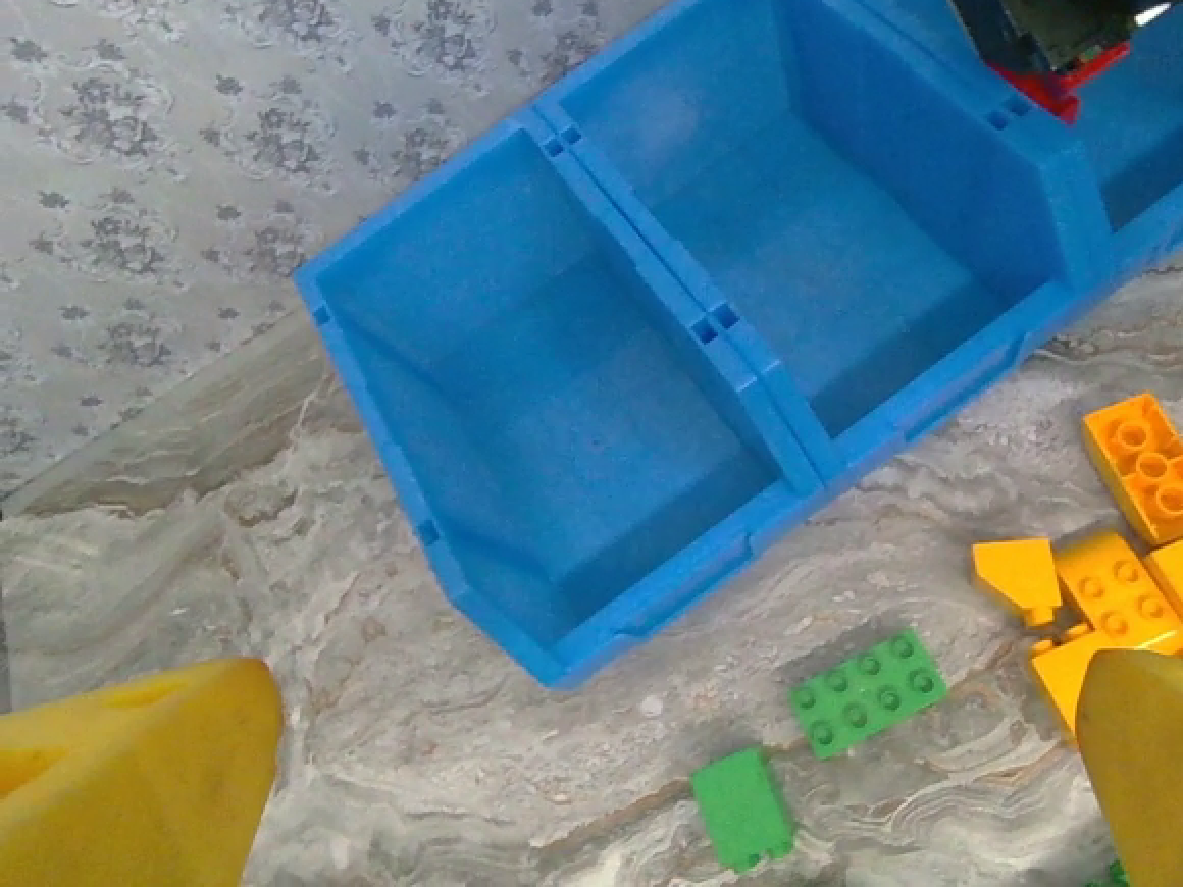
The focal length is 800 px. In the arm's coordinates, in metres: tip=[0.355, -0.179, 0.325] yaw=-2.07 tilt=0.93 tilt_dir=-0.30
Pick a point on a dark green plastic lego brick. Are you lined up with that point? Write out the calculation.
Dark green plastic lego brick: at (886, 684)
Going straight down, the gripper lands at: (851, 768)
Offset right in the image ≈ 0.019 m
Offset up in the image ≈ 0.033 m
Image right, in the arm's axes = (cos(yaw), sin(yaw)) = (cos(-2.07), sin(-2.07)) = (-0.479, -0.878)
Image up, in the arm's axes = (-sin(yaw), cos(yaw)) = (0.878, -0.479)
Move = offset right × image right + offset up × image up = 0.019 × (-0.479, -0.878) + 0.033 × (0.878, -0.479) = (0.020, -0.032) m
New position = tip + move = (0.355, -0.179) + (0.020, -0.032) = (0.375, -0.211) m
Distance to move = √(0.020² + (-0.032)²) = 0.038 m
Lined up (within 0.02 m)? 0.038 ≥ 0.02, so no
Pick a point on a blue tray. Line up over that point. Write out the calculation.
Blue tray: at (782, 229)
Going straight down, the gripper lands at: (851, 768)
Offset right in the image ≈ -0.011 m
Offset up in the image ≈ 0.288 m
Image right, in the arm's axes = (cos(yaw), sin(yaw)) = (cos(-2.07), sin(-2.07)) = (-0.479, -0.878)
Image up, in the arm's axes = (-sin(yaw), cos(yaw)) = (0.878, -0.479)
Move = offset right × image right + offset up × image up = -0.011 × (-0.479, -0.878) + 0.288 × (0.878, -0.479) = (0.258, -0.128) m
New position = tip + move = (0.355, -0.179) + (0.258, -0.128) = (0.613, -0.307) m
Distance to move = √(0.258² + (-0.128)²) = 0.288 m
Lined up before moving (within 0.02 m)? 0.288 ≥ 0.02, so no
